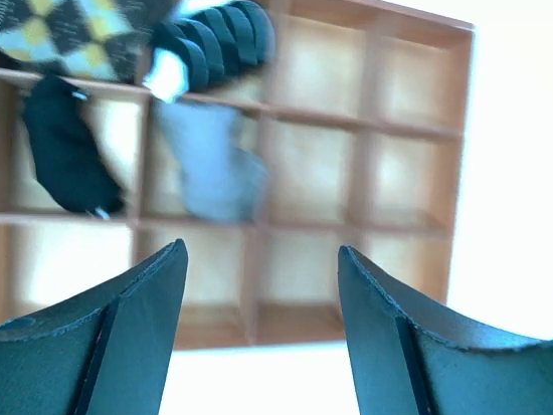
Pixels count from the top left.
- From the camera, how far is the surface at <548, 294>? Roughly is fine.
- 42 cm
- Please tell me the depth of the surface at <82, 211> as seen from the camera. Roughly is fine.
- 25 cm
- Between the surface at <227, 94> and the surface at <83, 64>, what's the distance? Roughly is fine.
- 10 cm
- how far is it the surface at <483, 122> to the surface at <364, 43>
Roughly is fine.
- 15 cm
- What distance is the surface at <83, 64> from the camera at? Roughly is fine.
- 23 cm
